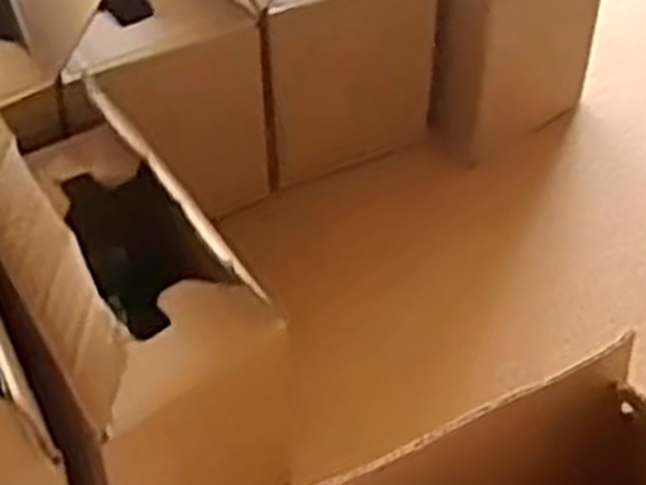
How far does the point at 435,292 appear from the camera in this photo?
0.78 metres

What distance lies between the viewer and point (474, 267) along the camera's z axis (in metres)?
0.78

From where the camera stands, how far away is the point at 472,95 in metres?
0.76

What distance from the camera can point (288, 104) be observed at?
33.85 inches

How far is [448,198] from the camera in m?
0.78

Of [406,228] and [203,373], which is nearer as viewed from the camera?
[203,373]

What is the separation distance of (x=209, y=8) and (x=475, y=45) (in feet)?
0.64

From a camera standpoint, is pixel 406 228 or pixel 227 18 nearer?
pixel 227 18

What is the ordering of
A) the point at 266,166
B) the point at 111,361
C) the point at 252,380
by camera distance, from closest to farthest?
the point at 111,361 → the point at 252,380 → the point at 266,166

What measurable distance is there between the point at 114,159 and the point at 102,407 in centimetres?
18.4

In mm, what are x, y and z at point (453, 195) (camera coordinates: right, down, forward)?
(97, -35, 775)

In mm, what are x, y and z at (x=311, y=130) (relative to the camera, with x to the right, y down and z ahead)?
(-10, -92, 862)

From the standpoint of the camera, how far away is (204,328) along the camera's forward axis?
1.671 feet

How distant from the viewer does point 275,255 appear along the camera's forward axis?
75.7cm

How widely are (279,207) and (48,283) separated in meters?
0.27

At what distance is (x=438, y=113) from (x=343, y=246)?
122 millimetres

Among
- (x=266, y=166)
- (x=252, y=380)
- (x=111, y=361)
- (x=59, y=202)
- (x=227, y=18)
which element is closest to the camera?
(x=111, y=361)

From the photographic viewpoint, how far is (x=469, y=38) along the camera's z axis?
731mm

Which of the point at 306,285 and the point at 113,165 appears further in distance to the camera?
the point at 306,285

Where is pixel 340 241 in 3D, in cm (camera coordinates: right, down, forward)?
(1.3, -0.1, 77.0)

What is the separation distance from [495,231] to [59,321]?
1.234 ft

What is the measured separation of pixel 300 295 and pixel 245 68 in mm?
178

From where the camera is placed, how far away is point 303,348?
0.76 m
